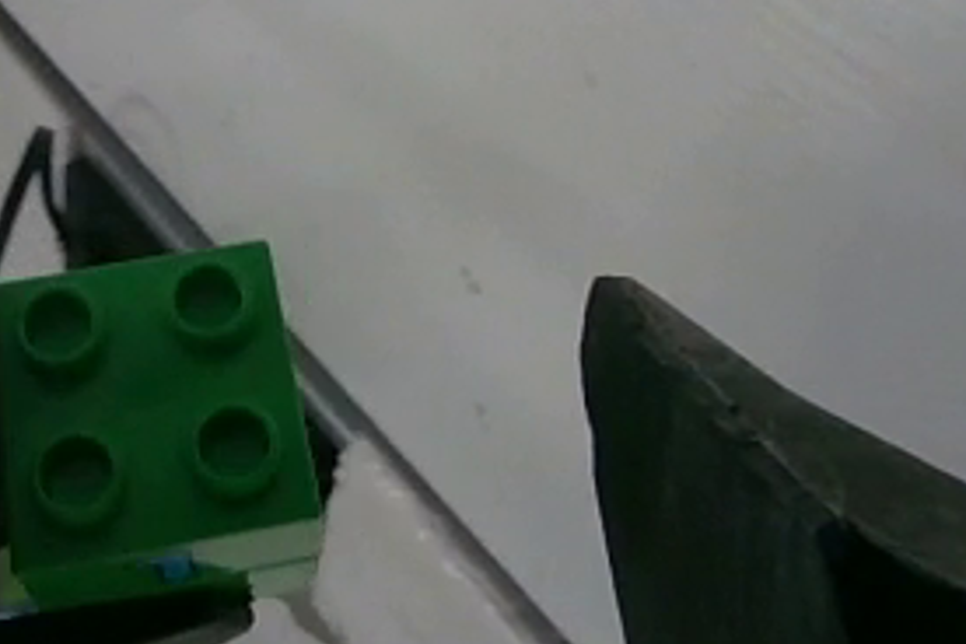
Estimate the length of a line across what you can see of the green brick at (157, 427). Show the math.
Physical size ≈ 3.0 cm
Endpoints: (4, 442), (304, 414)
Size in the image = √((304 − 4)² + (442 − 414)²) = 301 px
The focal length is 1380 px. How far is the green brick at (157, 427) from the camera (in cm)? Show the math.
Depth = focal length × physical size / size in the image = 1380 × 3.0 / 301 = 13.8 cm
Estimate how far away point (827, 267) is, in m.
0.27
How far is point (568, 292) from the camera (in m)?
0.34
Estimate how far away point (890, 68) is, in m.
0.25
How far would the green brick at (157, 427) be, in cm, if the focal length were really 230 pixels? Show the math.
Depth = focal length × physical size / size in the image = 230 × 3.0 / 301 = 2.3 cm
